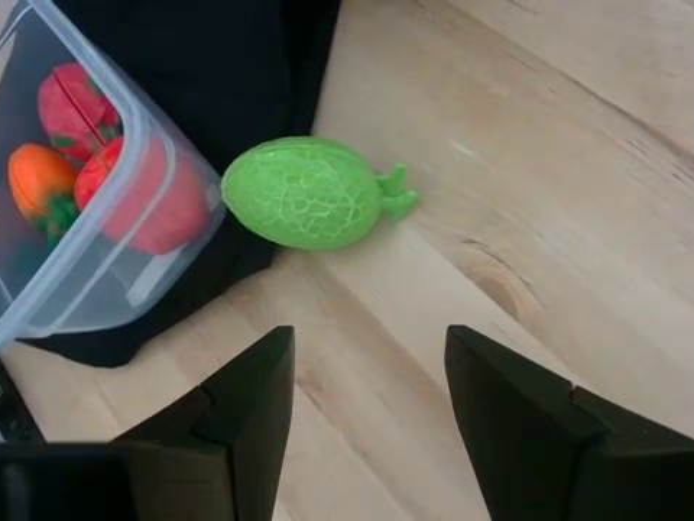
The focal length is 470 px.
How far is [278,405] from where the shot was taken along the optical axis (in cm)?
8.2

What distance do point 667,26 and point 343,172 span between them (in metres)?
0.144

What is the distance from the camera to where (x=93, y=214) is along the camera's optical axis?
0.161 m

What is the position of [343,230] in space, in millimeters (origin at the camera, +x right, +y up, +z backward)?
(-2, 12, -198)

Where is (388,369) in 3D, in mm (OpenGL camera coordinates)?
(18, -49, -211)

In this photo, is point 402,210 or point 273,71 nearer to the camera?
point 402,210

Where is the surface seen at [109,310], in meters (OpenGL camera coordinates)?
(-0.112, -0.024, -0.217)

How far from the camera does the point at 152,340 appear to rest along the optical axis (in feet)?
0.851

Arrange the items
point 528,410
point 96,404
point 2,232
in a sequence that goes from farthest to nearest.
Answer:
1. point 96,404
2. point 2,232
3. point 528,410

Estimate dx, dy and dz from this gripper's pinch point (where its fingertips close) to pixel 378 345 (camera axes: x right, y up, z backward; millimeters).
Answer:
(7, -19, -105)

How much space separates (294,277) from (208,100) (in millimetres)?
109

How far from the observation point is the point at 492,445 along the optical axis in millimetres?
84

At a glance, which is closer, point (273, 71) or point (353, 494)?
point (353, 494)

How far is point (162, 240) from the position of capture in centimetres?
21.1

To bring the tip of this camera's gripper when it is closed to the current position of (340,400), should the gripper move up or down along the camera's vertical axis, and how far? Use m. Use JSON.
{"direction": "down", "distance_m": 0.045}

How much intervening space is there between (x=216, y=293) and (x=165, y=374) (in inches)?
2.28

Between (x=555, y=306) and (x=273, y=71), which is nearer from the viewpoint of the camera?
(x=555, y=306)

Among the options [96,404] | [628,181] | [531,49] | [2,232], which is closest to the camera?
[628,181]

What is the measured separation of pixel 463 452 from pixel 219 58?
0.756 ft

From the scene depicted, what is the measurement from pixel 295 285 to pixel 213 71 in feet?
0.415

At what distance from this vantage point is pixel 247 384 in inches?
2.89

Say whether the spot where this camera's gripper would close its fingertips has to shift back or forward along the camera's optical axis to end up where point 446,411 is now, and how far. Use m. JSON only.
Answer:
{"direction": "forward", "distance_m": 0.090}

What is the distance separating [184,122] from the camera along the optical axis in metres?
0.259

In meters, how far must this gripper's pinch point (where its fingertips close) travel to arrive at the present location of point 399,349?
0.104

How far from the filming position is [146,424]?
0.061 m

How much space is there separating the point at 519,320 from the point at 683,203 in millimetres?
75

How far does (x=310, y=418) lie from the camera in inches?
8.71
